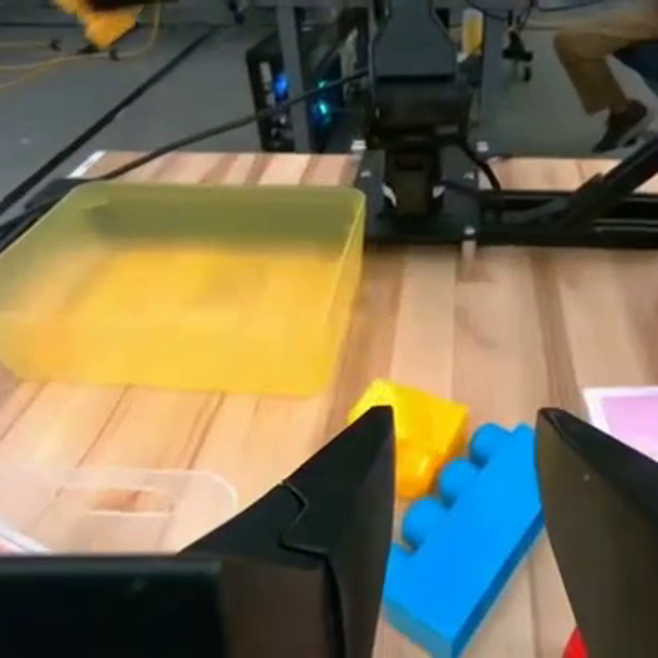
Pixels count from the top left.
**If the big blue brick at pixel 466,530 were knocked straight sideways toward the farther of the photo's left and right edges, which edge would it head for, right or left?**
left

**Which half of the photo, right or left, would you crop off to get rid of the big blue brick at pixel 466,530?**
right

